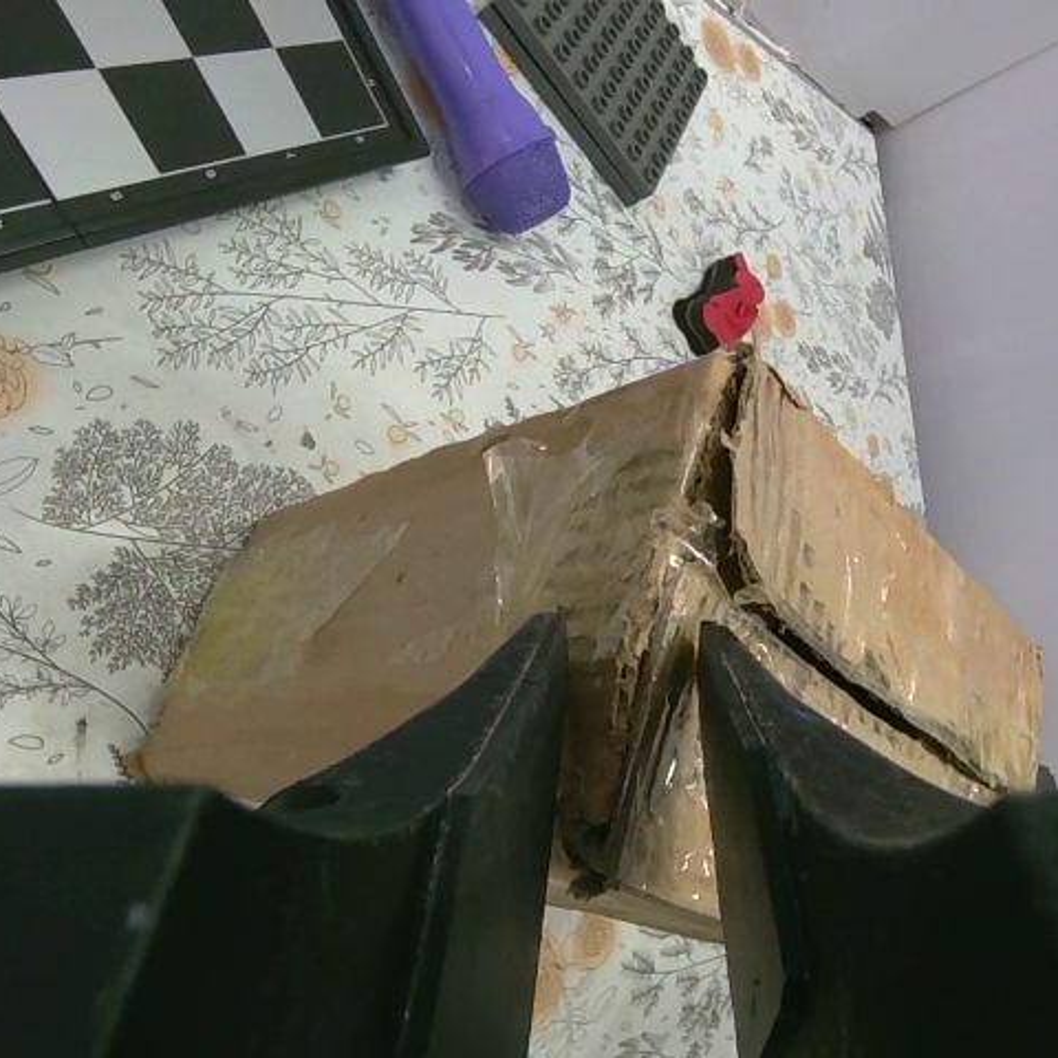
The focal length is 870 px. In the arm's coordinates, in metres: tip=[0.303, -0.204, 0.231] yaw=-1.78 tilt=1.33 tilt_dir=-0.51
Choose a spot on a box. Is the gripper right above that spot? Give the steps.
Box: pixel (668, 505)
Where the gripper would land: (303, 690)
Gap right in the image ≈ -0.003 m
Gap up in the image ≈ 0.022 m
Image right, in the arm's axes = (cos(yaw), sin(yaw)) = (cos(-1.78), sin(-1.78)) = (-0.208, -0.978)
Image up, in the arm's axes = (-sin(yaw), cos(yaw)) = (0.978, -0.208)
Move = gap right * image right + gap up * image up = -0.003 * (-0.208, -0.978) + 0.022 * (0.978, -0.208) = (0.022, -0.002) m
Target = tip + move = (0.303, -0.204) + (0.022, -0.002) = (0.325, -0.206) m
Distance to move = sqrt(0.022^2 + (-0.002)^2) = 0.022 m
Lined up (within 0.02 m)? 0.022 >= 0.02, so no
